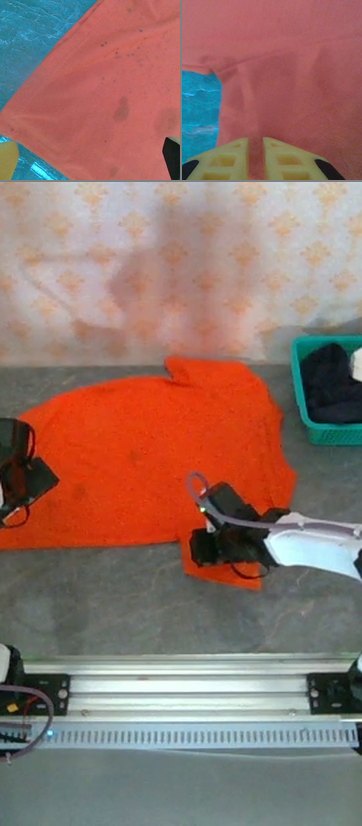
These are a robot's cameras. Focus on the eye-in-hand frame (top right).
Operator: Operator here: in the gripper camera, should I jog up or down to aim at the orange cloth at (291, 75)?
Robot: up
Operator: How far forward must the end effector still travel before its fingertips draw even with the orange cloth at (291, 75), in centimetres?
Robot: 1.5 cm
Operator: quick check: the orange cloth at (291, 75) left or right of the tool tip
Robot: right
